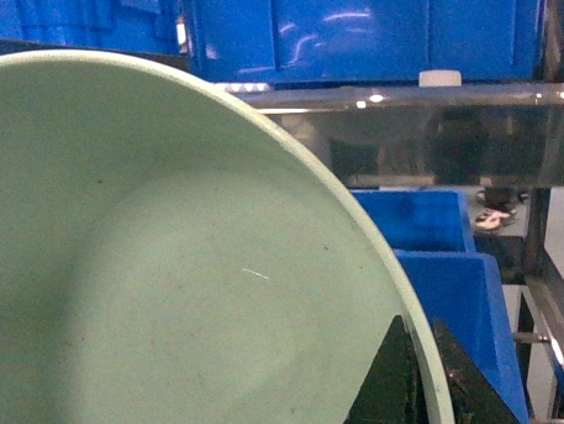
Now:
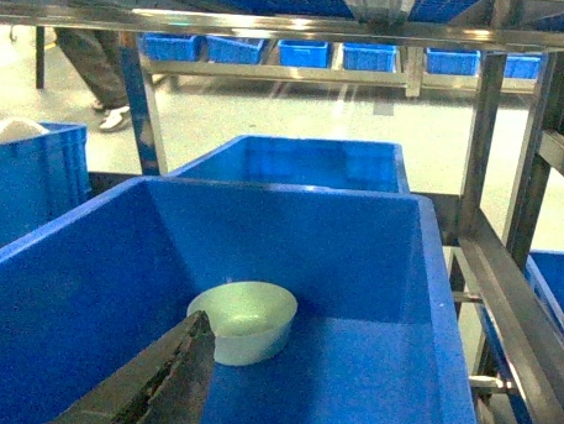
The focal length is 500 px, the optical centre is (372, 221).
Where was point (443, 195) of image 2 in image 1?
[508, 238]
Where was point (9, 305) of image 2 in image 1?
hidden
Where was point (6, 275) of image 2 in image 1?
hidden
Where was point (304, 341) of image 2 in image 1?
hidden
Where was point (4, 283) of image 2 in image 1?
hidden
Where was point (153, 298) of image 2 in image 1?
hidden
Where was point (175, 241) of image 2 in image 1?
hidden
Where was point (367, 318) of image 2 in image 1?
hidden
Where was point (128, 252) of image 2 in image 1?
hidden
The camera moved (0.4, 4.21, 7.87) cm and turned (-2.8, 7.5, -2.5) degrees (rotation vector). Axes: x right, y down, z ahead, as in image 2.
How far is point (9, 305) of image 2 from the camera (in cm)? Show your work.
In image 1: hidden, so can't triangulate
Estimated depth ≈ 37.9 cm
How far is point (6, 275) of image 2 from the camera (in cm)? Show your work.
In image 1: hidden, so can't triangulate
Estimated depth ≈ 37.6 cm
